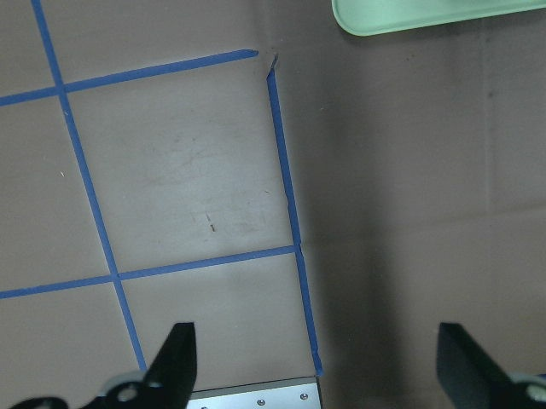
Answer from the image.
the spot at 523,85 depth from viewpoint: 458 mm.
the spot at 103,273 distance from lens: 519 mm.
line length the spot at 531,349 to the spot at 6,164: 730 mm.
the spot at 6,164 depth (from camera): 482 mm.
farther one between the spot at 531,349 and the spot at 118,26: The spot at 531,349.
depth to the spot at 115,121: 469 mm.
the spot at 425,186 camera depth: 485 mm.
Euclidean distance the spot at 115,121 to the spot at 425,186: 382 mm.
